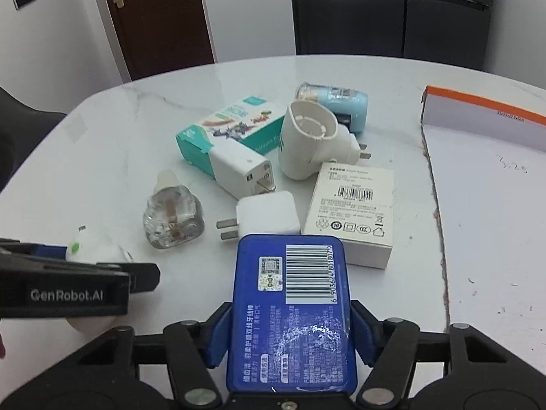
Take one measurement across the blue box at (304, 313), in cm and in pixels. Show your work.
Real size ≈ 4.9 cm
Edge pixels: (231, 313), (349, 313)
Size in the image = 349 - 231 = 118 px
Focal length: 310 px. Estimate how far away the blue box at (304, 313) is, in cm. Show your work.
Distance = focal length × real size / size in the image = 310 × 4.9 / 118 = 12.9 cm
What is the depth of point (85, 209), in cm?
26.9
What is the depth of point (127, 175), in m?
0.296
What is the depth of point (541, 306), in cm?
16.2
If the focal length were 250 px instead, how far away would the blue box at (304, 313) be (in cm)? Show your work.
Distance = focal length × real size / size in the image = 250 × 4.9 / 118 = 10.4 cm
